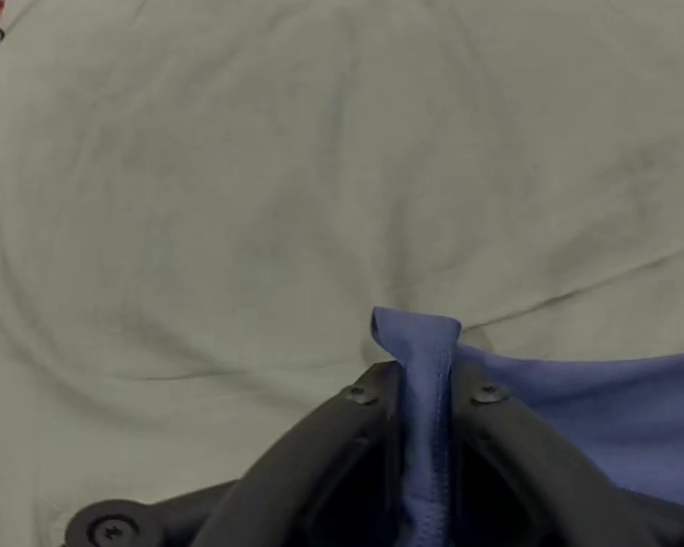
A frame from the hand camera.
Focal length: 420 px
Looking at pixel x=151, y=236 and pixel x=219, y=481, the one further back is pixel x=151, y=236.
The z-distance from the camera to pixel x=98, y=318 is 15.3 cm.
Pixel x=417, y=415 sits 9.8 cm from the camera.
